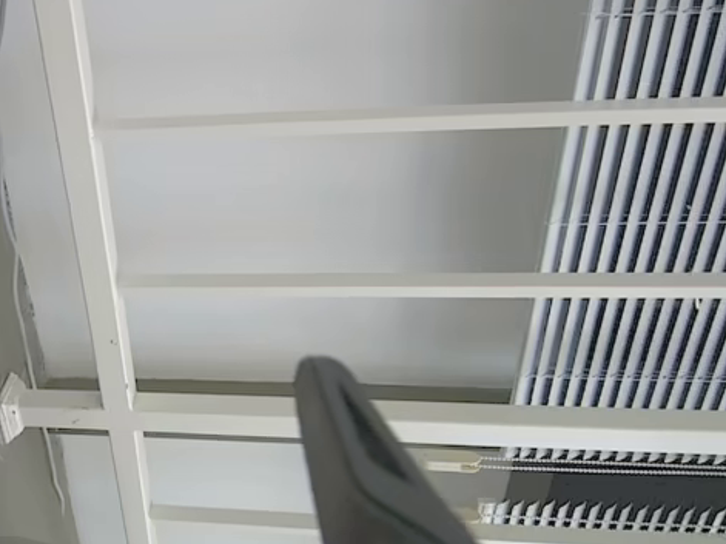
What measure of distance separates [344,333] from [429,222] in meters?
0.203

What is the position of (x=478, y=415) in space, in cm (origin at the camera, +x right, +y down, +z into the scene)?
(13.6, 17.6, 99.3)

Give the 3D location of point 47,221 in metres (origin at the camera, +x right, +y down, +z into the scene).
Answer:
(-0.442, -0.080, 1.021)

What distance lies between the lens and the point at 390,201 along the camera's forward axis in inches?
43.34

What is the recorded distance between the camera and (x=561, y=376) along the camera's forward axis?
1026 millimetres

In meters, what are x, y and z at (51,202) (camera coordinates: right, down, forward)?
(-0.429, -0.105, 1.008)

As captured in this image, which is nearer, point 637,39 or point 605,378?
point 637,39

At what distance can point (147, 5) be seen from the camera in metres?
0.935

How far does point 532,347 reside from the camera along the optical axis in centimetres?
100.4

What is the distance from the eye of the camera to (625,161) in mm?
896

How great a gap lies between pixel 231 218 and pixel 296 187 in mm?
101

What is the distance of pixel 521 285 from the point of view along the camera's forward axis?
2.928 ft

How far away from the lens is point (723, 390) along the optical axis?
105.2cm

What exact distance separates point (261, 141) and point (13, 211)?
0.366 metres

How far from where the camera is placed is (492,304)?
3.825ft

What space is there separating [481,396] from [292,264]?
356 mm

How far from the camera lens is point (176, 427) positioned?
0.956 metres

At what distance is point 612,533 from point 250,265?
62.0 cm

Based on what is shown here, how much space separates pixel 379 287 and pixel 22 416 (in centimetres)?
49.5
